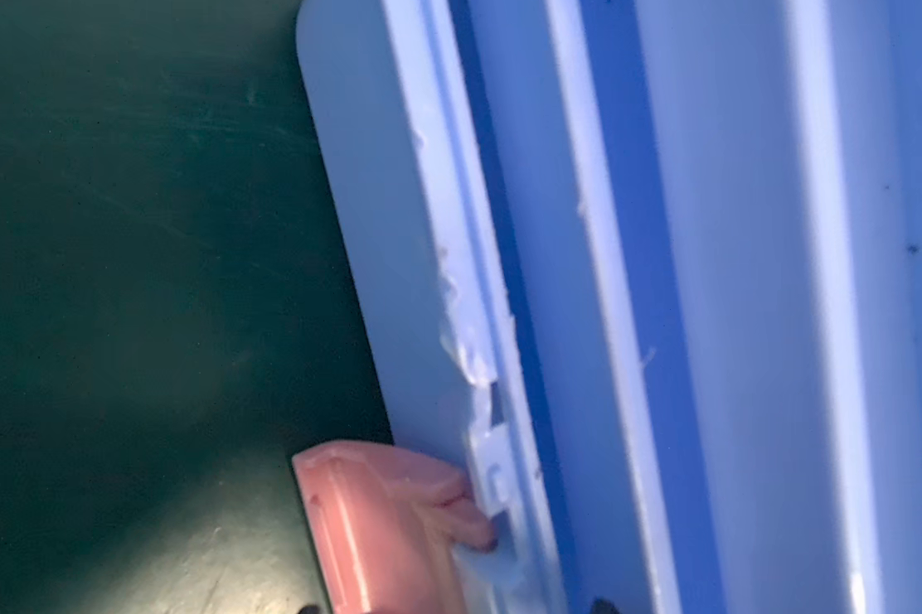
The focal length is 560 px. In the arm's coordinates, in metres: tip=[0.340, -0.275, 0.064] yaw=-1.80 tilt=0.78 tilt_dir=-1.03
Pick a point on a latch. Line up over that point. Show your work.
Latch: pixel (366, 534)
Spot straight below the gripper: (450, 609)
Gap right in the picture: about -0.001 m
Gap up in the picture: about 0.004 m
Picture right, in the arm's axes = (cos(yaw), sin(yaw)) = (cos(-1.80), sin(-1.80)) = (-0.227, -0.974)
Picture up, in the arm's axes = (-sin(yaw), cos(yaw)) = (0.974, -0.227)
Move = gap right * picture right + gap up * picture up = -0.001 * (-0.227, -0.974) + 0.004 * (0.974, -0.227) = (0.004, 0.000) m
Target = tip + move = (0.340, -0.275) + (0.004, 0.000) = (0.344, -0.275) m
Distance to move = sqrt(0.004^2 + 0.000^2) = 0.004 m
Lined up before moving (within 0.02 m)? 0.004 < 0.02, so yes
